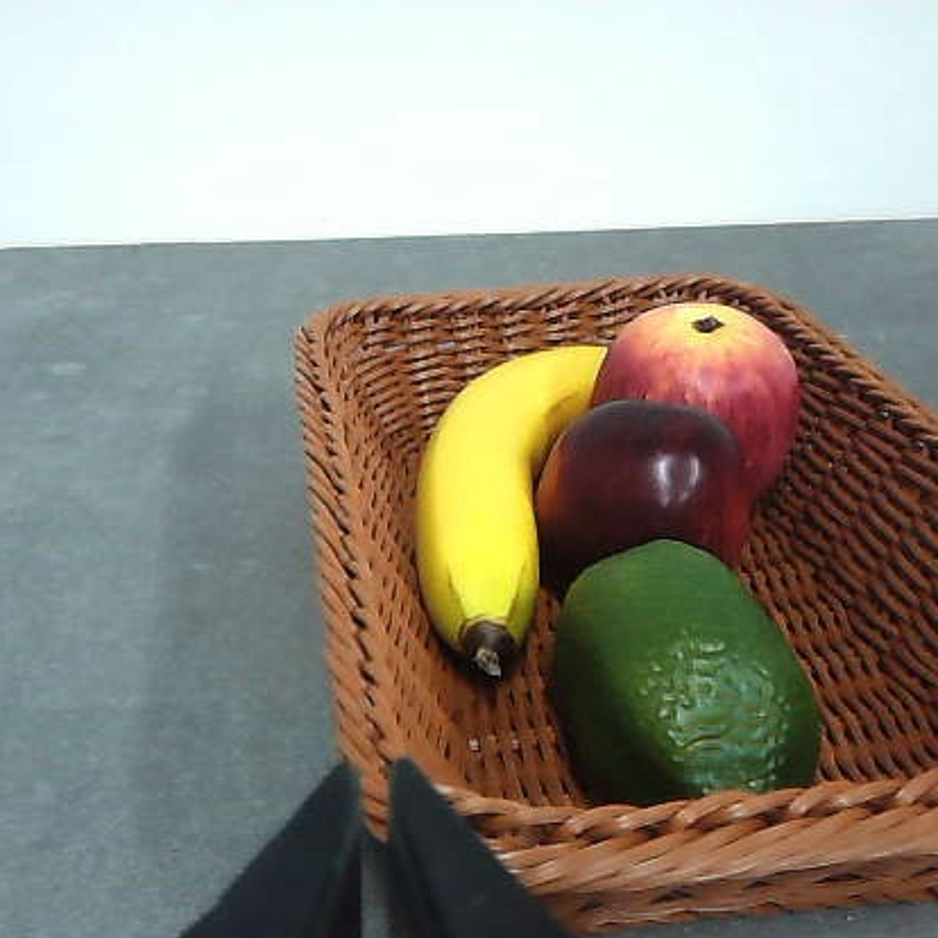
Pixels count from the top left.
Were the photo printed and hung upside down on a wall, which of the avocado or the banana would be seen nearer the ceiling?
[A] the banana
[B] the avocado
[B] the avocado
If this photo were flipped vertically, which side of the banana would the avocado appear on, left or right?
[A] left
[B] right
[B] right
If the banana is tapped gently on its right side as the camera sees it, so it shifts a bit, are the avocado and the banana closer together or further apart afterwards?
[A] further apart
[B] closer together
[A] further apart
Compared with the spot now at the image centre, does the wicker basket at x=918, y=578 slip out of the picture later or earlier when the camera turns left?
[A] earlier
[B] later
[A] earlier
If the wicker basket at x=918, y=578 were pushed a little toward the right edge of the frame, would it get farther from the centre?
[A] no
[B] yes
[B] yes
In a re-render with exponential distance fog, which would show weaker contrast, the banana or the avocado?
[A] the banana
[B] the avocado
[A] the banana
